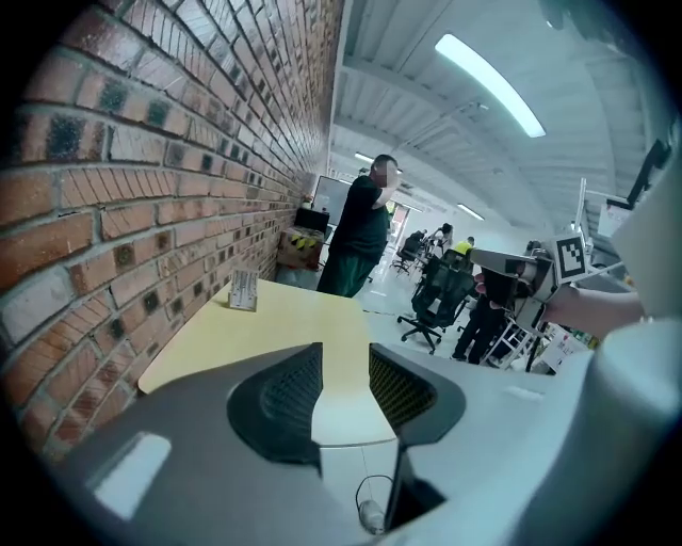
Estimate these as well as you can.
camera depth of point x=328, y=412: 29 cm
farther item, point x=288, y=292 vs point x=277, y=257: Point x=277, y=257
camera range to point x=276, y=266: 156 cm
point x=310, y=330 depth estimate: 53 cm
estimated depth of point x=331, y=381: 37 cm
depth reading for point x=250, y=181: 57 cm
point x=331, y=381–point x=288, y=292 distance: 44 cm
